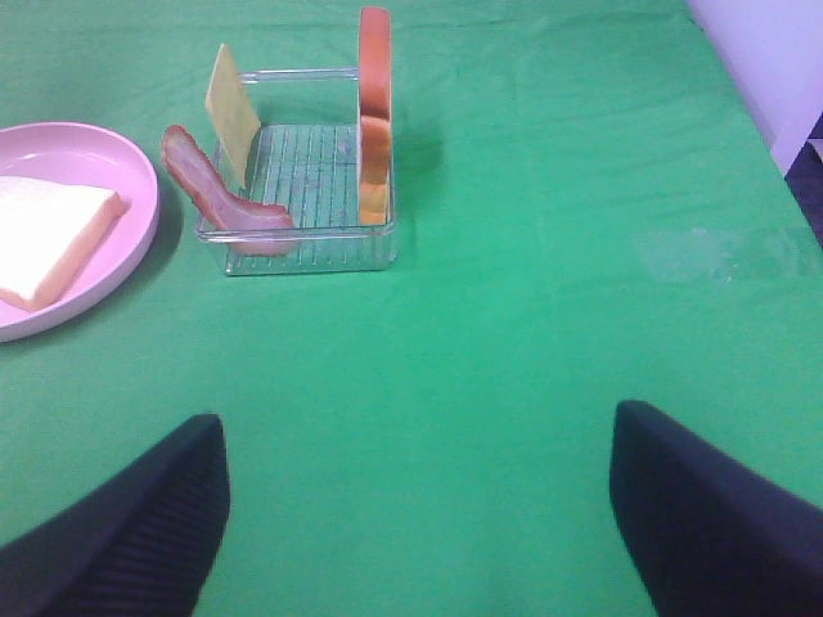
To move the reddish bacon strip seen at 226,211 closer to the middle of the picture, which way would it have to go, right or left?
right
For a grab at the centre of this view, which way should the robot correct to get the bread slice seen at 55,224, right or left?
left
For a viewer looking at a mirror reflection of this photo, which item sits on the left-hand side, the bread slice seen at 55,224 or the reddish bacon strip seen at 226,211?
the reddish bacon strip
